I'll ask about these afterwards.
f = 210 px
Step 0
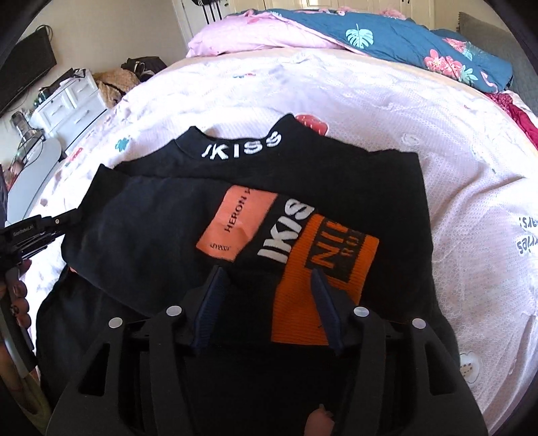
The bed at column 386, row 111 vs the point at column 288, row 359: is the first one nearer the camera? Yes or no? No.
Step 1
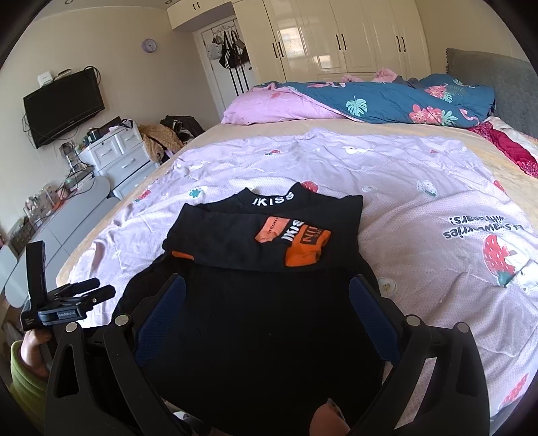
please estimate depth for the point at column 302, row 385 158 millimetres.
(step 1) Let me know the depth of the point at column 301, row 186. 447 millimetres.
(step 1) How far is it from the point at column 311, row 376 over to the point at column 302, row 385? 13 millimetres.
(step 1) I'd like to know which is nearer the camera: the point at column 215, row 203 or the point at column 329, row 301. The point at column 329, row 301.
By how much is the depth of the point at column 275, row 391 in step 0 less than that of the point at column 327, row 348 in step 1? 94 millimetres.
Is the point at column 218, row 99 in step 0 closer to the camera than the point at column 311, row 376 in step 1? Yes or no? No.
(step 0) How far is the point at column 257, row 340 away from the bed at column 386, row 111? 333 millimetres.
